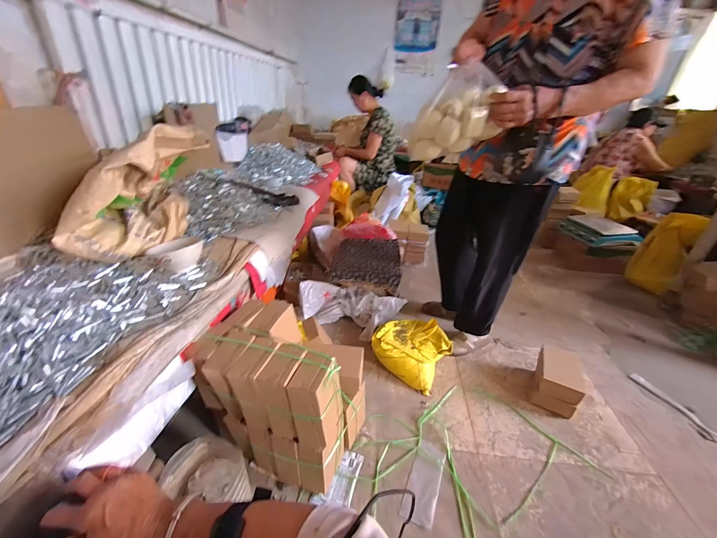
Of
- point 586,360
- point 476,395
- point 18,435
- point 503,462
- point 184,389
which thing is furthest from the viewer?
point 586,360

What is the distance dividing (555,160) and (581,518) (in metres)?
0.94

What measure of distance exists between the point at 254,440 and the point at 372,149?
221.2cm

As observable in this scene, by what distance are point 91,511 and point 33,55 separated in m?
1.35

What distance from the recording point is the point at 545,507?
794 mm

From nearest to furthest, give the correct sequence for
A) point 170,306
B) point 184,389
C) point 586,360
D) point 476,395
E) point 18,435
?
point 18,435 → point 184,389 → point 170,306 → point 476,395 → point 586,360

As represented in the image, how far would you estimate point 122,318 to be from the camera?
69.2 centimetres

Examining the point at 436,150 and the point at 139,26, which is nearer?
the point at 436,150

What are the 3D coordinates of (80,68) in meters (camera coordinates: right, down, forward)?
(-0.985, -0.710, 1.087)

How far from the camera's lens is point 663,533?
0.76 meters

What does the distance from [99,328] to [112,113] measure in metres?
1.04

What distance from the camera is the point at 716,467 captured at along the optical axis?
905 mm

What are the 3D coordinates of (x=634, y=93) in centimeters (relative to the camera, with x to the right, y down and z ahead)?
(63.5, -40.5, 70.5)

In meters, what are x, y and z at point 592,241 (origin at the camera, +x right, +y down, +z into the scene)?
(1.461, -0.174, 1.917)

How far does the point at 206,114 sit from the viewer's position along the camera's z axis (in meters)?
1.66

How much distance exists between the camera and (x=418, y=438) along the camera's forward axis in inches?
36.61

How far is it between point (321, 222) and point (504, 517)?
5.655ft

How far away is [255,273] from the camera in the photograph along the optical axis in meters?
1.01

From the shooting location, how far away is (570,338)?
1278 millimetres

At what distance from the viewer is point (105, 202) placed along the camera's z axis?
0.80 metres

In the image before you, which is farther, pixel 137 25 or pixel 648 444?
pixel 137 25

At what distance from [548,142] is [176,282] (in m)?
1.03

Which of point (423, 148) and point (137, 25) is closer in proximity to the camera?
point (423, 148)
